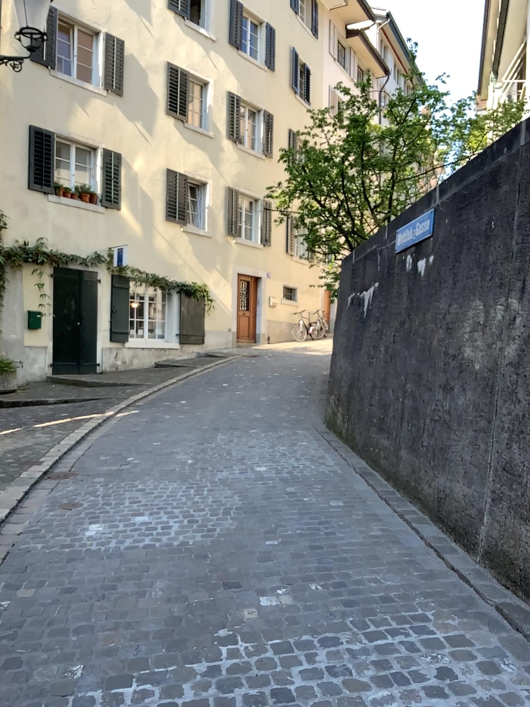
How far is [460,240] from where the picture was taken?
3957 mm

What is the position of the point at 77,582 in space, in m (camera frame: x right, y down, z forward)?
(-0.97, 1.18, 3.03)

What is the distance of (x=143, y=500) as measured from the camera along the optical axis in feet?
14.4

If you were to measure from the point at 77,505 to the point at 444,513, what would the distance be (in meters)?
2.54

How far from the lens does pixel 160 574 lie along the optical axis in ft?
10.2

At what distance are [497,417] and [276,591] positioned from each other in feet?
4.91

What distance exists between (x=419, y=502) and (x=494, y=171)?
224cm

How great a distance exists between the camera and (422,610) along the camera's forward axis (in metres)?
2.74

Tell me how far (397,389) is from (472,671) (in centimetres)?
276

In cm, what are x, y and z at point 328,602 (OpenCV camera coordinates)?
(30, 119, 282)

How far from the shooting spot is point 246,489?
4691 mm

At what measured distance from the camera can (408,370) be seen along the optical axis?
15.3 feet

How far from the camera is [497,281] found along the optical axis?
343 cm

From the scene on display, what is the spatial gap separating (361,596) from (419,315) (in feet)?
7.68

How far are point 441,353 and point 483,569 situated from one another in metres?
1.48

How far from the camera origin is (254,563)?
129 inches

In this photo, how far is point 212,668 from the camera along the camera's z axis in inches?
89.7

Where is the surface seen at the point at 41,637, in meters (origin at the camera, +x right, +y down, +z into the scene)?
(-0.95, 1.22, 2.51)
